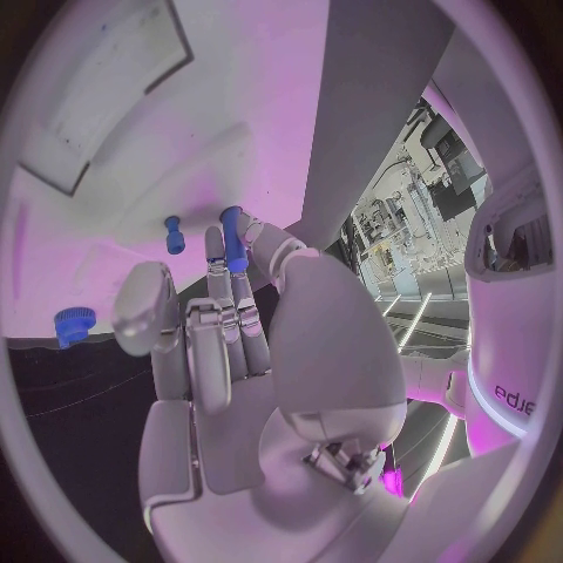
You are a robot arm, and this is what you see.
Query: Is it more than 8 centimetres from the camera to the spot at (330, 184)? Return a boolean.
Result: true
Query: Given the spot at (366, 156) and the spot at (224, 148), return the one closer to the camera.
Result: spot at (224, 148)
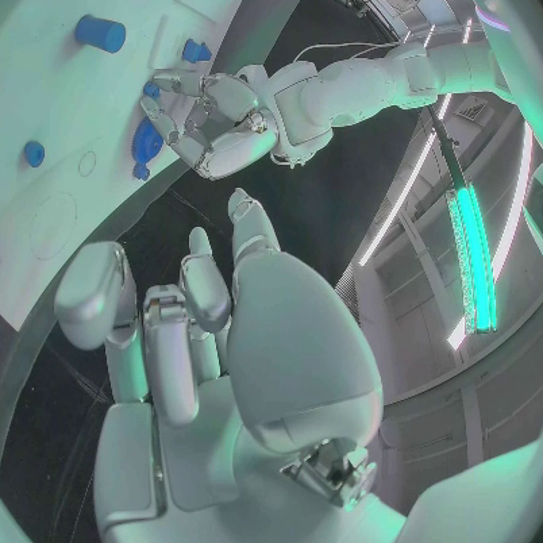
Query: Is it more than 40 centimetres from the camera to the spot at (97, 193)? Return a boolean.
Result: false
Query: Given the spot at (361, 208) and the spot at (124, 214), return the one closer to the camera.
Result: spot at (124, 214)
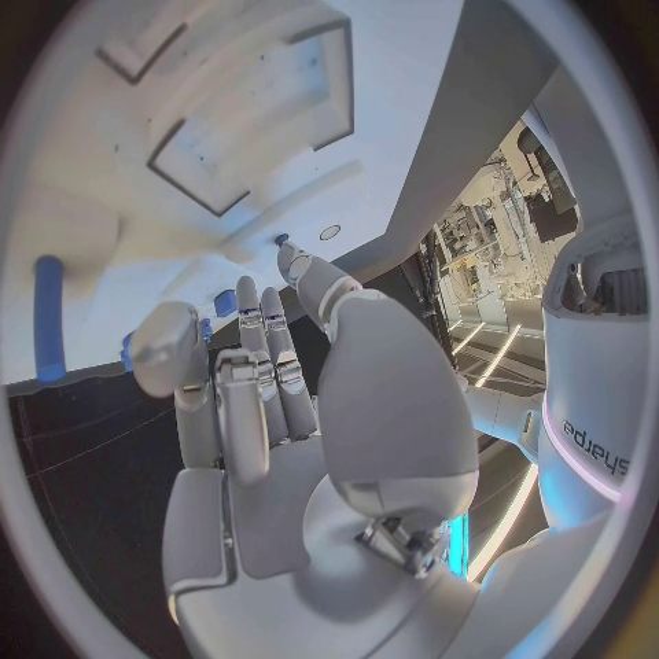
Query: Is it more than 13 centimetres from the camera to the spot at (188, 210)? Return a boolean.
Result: false
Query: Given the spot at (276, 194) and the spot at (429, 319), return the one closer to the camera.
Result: spot at (276, 194)
